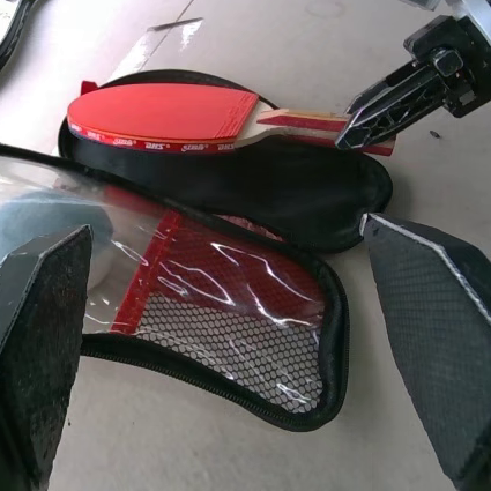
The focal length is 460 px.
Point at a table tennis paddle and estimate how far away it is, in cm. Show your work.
Location: (149, 116)
Edge pixels: (68, 112), (344, 126)
Size in pixels = sqrt((344 - 68)^2 + (126 - 112)^2) = 276 px
Real size: about 19.2 cm
Depth = focal length * real size / size in pixels = 460 * 19.2 / 276 = 32.0 cm
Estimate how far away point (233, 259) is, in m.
0.283
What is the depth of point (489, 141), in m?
0.359
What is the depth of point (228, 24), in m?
0.506
